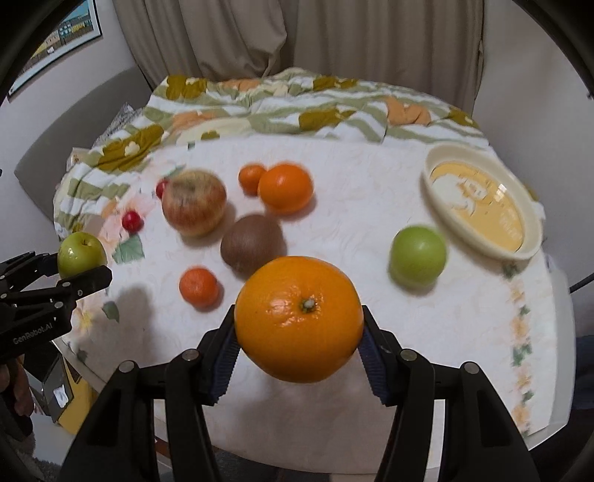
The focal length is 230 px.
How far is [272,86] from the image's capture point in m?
0.85

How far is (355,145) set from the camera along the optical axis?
0.30 m

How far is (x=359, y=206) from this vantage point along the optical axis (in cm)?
23.8

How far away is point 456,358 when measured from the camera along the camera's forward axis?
146 millimetres

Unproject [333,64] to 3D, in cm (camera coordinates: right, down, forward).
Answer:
(21.2, -110.9, 97.9)

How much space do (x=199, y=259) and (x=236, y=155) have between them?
178mm

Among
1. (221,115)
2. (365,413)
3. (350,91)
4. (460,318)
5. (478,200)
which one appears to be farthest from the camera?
(350,91)

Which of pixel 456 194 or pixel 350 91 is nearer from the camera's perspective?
pixel 456 194

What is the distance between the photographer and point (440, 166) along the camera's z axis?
258mm

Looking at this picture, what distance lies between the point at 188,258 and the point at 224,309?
0.245ft

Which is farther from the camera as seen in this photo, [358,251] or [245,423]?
[358,251]

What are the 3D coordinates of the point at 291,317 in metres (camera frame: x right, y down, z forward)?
(-0.002, 0.024, 0.084)

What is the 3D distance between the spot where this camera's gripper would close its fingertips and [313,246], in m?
0.10

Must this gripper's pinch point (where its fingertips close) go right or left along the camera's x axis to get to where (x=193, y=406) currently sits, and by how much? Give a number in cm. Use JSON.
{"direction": "left", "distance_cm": 3.1}

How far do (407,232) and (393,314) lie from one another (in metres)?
0.07

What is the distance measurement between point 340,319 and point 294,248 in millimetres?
136

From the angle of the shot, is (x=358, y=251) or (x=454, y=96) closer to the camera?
(x=358, y=251)

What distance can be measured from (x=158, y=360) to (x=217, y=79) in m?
1.49

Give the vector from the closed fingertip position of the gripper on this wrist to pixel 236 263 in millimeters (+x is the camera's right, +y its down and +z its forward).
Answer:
(-51, -28, 53)

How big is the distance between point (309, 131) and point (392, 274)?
606 mm

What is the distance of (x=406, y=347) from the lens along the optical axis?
6.27 inches

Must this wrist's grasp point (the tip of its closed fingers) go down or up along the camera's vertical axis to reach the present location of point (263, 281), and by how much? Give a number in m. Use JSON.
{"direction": "up", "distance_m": 0.024}

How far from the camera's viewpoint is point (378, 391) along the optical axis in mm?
68

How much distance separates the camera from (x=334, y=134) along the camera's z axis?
0.51 m

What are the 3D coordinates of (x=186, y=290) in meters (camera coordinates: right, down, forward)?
(-0.094, 0.031, 0.174)

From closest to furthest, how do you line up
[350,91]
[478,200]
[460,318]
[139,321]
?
[460,318]
[139,321]
[478,200]
[350,91]

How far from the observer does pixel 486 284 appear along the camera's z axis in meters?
0.18
